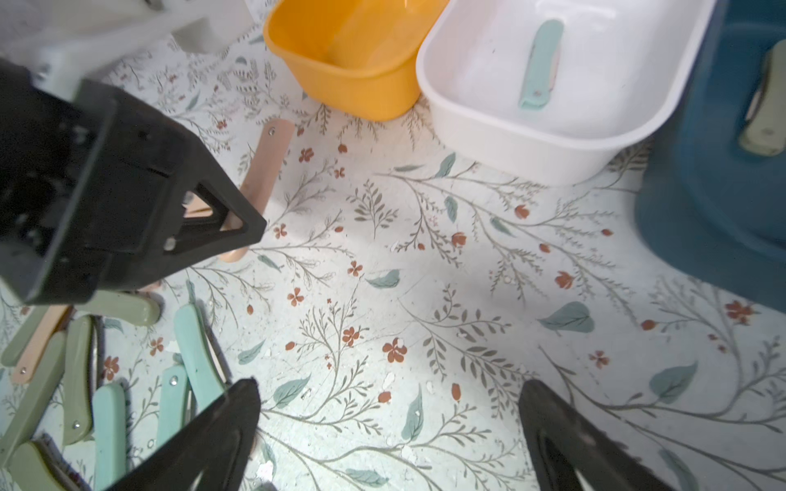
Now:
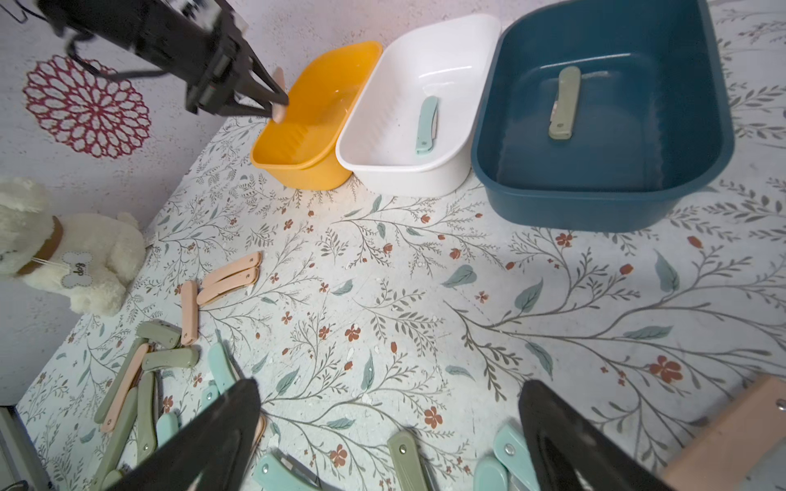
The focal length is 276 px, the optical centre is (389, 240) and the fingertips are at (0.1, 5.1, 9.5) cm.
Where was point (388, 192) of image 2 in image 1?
[467, 153]
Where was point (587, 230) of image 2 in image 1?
[776, 308]
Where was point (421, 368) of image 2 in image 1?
[496, 435]
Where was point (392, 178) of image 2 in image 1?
[487, 135]
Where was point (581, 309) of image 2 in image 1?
[752, 424]
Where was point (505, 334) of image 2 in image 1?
[629, 425]
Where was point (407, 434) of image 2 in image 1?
out of view
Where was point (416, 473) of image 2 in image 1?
out of view
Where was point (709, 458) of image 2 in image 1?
out of view
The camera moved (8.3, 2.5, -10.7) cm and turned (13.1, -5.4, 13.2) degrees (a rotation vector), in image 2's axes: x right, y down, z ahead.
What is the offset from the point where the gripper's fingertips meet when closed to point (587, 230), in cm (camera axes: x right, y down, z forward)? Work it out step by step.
Same point in image 1: (776, 308)
Lens distortion: small
With the camera's turn undone = (776, 308) rotated by (-13.1, 5.4, -13.2) degrees = (905, 279)
Disparity in x = 905 − 587 = 318 px
Pixels from centre = 905 − 389 = 516 px
Depth = (focal length × move right − pixels from centre × move ahead) ÷ disparity = (276 × 8.3 − 516 × (-10.7)) ÷ 318 = (2290.8 − (-5521.2)) ÷ 318 = 7812 ÷ 318 = 24.6 cm
Right of the camera = (x − centre x) × depth ÷ focal length = (587 − 389) × 24.6 ÷ 276 = 17.6 cm
Down from the camera = (y − centre y) × depth ÷ focal length = (230 − 240) × 24.6 ÷ 276 = -0.9 cm
From the fingertips = (right, down, depth) − fingertips = (17.6, -0.9, 24.6) − (0.1, 5.1, 9.5) = (17.5, -6.0, 15.1) cm
Between the fingers? no
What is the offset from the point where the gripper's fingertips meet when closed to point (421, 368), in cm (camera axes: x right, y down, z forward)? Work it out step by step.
Same point in image 1: (496, 435)
Lens distortion: small
With the camera's turn undone = (496, 435) rotated by (-13.1, 5.4, -13.2) degrees = (618, 521)
Disparity in x = 618 − 421 = 197 px
Pixels from centre = 618 − 389 = 229 px
Depth = (focal length × move right − pixels from centre × move ahead) ÷ disparity = (276 × 8.3 − 229 × (-10.7)) ÷ 197 = (2290.8 − (-2450.3)) ÷ 197 = 4741.1 ÷ 197 = 24.1 cm
Right of the camera ≈ 2.9 cm
Down from the camera ≈ 10.4 cm
From the fingertips = (right, down, depth) − fingertips = (2.9, 10.4, 24.1) − (0.1, 5.1, 9.5) = (2.8, 5.3, 14.6) cm
Between the fingers? no
